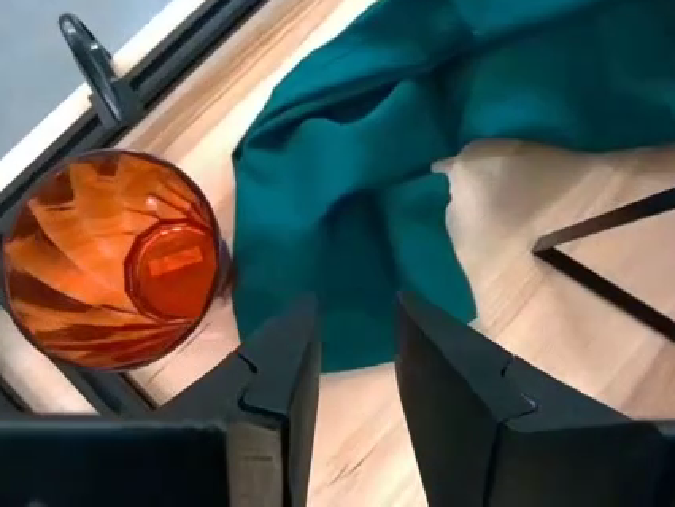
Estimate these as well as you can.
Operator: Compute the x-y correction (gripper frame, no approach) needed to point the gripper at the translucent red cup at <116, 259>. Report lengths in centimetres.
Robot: Move 12.4 centimetres to the left and 6.1 centimetres down.
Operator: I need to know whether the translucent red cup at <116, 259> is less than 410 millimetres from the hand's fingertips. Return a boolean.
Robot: true
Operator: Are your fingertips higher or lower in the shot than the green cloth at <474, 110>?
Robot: In the shot, the fingertips appear lower than the green cloth at <474, 110>.
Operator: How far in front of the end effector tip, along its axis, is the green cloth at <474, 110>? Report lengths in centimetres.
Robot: 19.5 centimetres in the pointing direction.
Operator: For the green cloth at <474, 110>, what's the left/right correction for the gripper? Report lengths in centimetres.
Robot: Estimate: 7.6 centimetres to the right.
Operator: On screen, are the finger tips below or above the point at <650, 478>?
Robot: In the image, the finger tips are above the point at <650, 478>.
